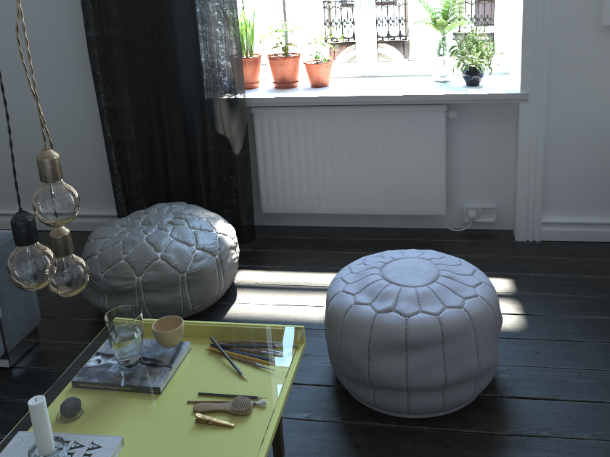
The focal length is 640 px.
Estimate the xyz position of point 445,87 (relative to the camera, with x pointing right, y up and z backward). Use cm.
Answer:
(71, 71, -316)

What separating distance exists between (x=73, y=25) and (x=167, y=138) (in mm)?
786

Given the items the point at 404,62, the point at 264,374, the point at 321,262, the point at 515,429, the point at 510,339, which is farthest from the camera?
the point at 264,374

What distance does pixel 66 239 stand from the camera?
116cm

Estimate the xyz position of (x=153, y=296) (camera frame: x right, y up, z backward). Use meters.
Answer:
(-0.60, -0.27, -2.64)

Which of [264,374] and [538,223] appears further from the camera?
[264,374]

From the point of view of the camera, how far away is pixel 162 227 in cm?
275

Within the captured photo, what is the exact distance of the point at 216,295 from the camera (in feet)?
9.16

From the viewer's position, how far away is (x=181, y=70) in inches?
122

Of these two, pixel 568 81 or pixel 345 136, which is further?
pixel 345 136

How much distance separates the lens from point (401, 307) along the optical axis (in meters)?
2.04

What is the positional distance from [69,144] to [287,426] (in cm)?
219

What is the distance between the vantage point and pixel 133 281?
2.61 metres

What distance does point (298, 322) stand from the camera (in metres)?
2.70

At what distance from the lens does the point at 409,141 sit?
10.5 ft

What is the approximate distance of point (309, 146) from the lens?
331 centimetres

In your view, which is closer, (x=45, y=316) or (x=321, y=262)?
(x=45, y=316)

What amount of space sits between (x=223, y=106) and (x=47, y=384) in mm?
1461

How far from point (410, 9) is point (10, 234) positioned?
2.26 meters

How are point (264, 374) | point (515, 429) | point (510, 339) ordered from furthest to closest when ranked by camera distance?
1. point (264, 374)
2. point (510, 339)
3. point (515, 429)

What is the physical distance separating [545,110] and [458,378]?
153cm

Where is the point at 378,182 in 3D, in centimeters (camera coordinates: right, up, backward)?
(38, 24, -332)

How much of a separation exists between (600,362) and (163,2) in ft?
7.98
